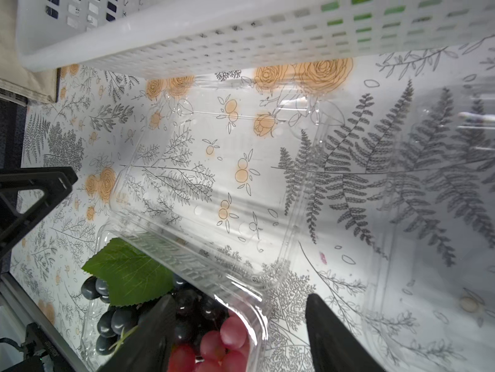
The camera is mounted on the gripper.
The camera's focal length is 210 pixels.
wrist view, fingers at the container @ x=448, y=316, up or down? Use a full sentence. Answer: It has to go down to point at the container @ x=448, y=316.
Robot self-check: advance 5 centimetres in gripper direction; still short of the white basket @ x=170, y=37? Yes or no? Answer: No.
Does the TCP fall short of the green leaf after 3 centimetres along its heading? Yes or no? Answer: Yes.
In this picture, the white basket is left of the gripper or right? Tell me briefly. Answer: Left, judging by the image.
does the tool need to go right to center on the green leaf
Yes or no? Answer: No.
Report the distance the container @ x=448, y=316 lies ahead of the fingertips along the gripper's heading. Tell me briefly. Answer: 1.1 centimetres forward.
left shift needed to align gripper with the container @ x=448, y=316? Yes or no? Answer: No.
